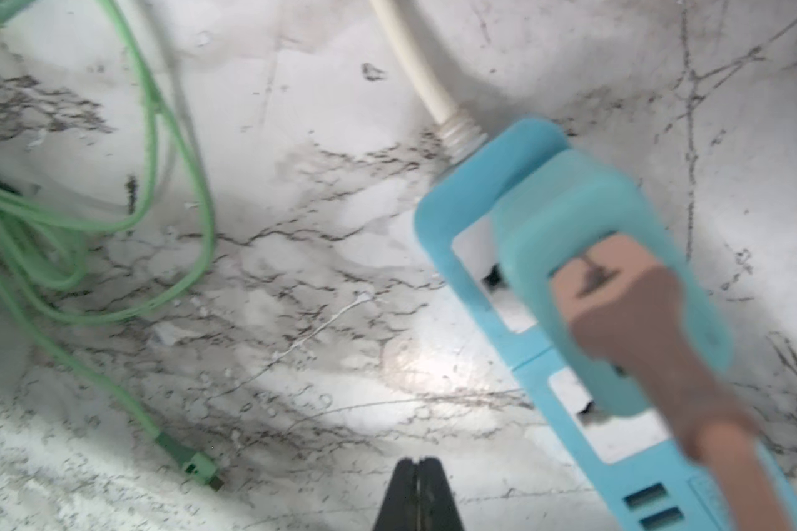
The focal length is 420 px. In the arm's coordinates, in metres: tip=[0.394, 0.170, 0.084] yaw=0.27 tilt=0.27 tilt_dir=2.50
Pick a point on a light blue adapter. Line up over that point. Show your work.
Light blue adapter: at (582, 222)
Where the gripper would land: (453, 339)
Gap right in the image ≈ 0.028 m
Gap up in the image ≈ 0.060 m
Image right, in the arm's axes = (cos(yaw), sin(yaw)) = (cos(0.27), sin(0.27)) = (0.964, 0.267)
Image up, in the arm's axes = (-sin(yaw), cos(yaw)) = (-0.267, 0.964)
Move = gap right · image right + gap up · image up = 0.028 · (0.964, 0.267) + 0.060 · (-0.267, 0.964) = (0.011, 0.065) m
Target = tip + move = (0.394, 0.170) + (0.011, 0.065) = (0.405, 0.235) m
Length of the move = √(0.011² + 0.065²) = 0.066 m
Already lined up (within 0.02 m)? 0.066 ≥ 0.02, so no
